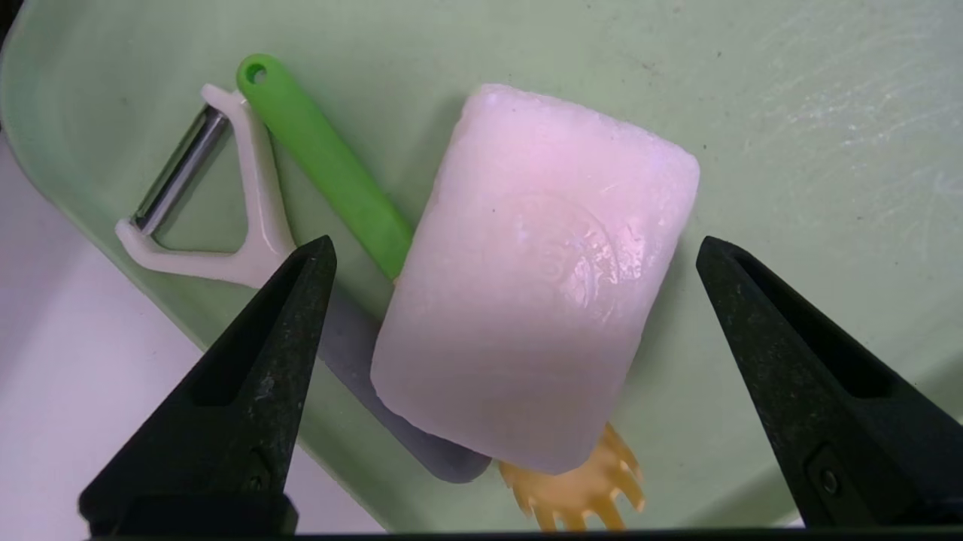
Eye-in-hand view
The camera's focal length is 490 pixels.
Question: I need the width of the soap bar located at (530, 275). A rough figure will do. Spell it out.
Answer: Six centimetres

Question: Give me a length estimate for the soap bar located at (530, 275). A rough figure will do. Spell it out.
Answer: Eight centimetres

